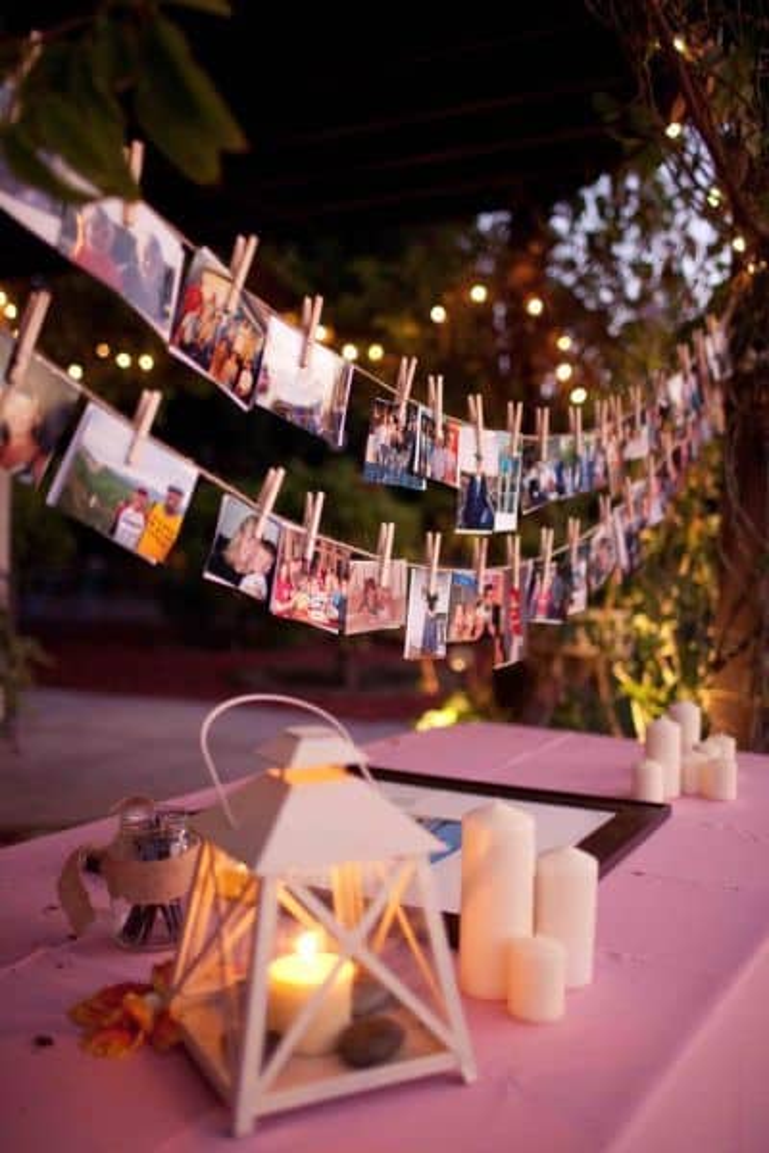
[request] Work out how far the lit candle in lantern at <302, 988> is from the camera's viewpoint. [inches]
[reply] The depth is 56.0 in.
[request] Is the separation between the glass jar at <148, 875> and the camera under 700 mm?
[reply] No
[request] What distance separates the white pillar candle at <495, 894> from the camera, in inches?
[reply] 62.3 in.
